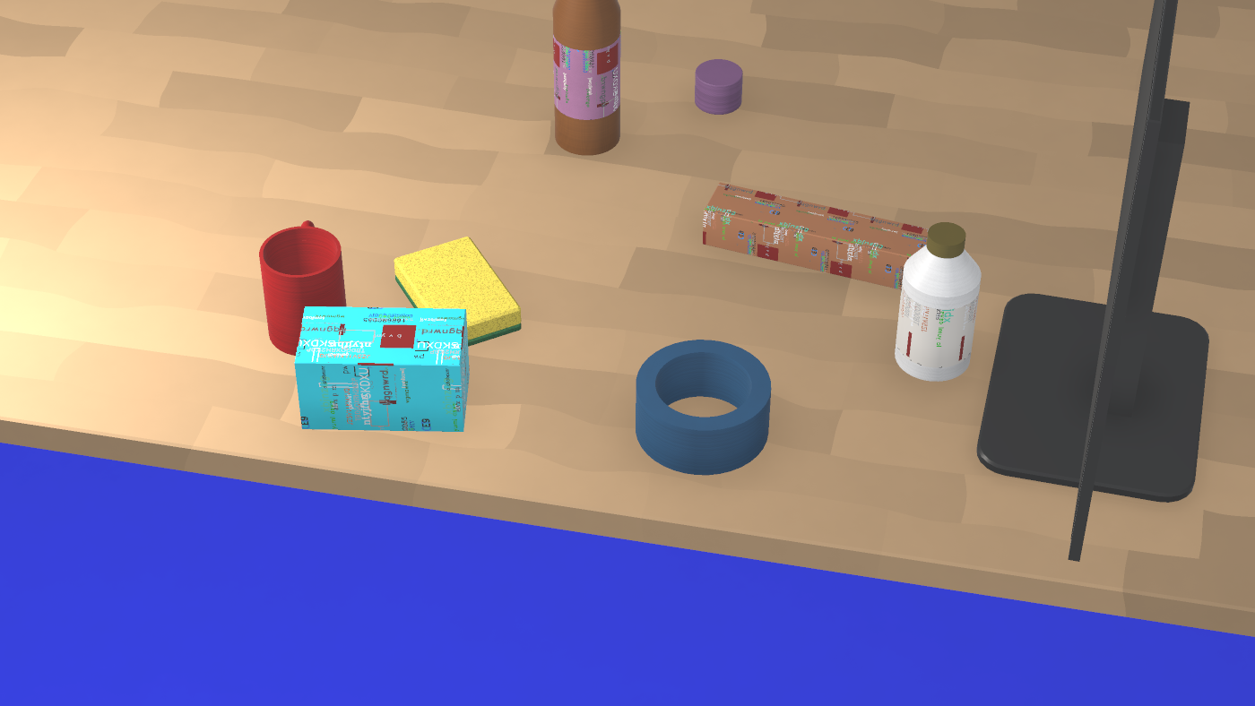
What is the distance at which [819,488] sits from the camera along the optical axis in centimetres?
188.9

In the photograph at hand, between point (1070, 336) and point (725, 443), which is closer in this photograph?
point (725, 443)

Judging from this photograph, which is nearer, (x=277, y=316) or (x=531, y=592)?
(x=277, y=316)

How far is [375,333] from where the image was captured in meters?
1.914

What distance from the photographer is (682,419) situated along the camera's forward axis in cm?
187.6

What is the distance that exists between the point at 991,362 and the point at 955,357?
0.152ft

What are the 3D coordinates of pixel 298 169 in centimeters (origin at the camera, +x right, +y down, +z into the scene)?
(-29.7, -16.6, 219.2)

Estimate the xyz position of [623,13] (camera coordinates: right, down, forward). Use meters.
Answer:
(-0.004, -0.333, 2.384)

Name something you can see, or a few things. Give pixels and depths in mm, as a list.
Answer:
- monitor (1068, 336): 2010 mm
- mug (298, 279): 1947 mm

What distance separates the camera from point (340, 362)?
1888 millimetres

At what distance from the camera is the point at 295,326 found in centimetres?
198.0

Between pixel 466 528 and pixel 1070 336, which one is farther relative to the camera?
pixel 466 528

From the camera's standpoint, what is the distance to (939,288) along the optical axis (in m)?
1.923

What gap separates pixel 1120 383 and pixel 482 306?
52.3 cm

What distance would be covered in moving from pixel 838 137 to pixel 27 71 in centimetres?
77.1

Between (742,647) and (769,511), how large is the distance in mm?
1111

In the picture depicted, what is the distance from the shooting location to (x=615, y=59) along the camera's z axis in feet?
7.078

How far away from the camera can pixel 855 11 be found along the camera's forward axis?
2.390 meters
